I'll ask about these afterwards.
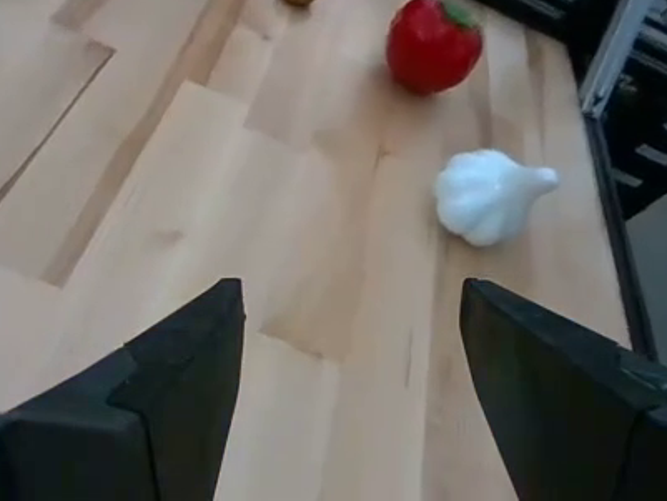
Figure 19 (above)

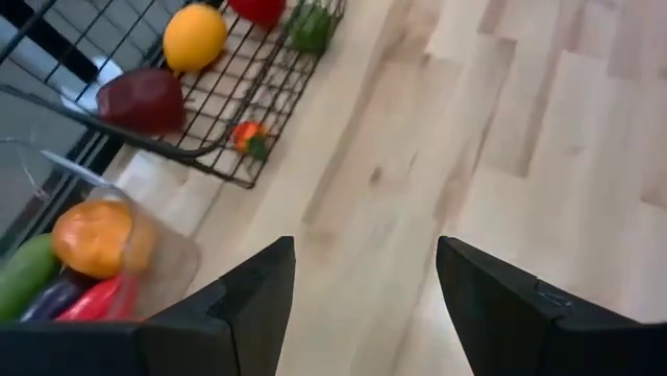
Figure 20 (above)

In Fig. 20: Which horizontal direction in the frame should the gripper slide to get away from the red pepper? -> right
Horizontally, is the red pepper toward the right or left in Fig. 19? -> right
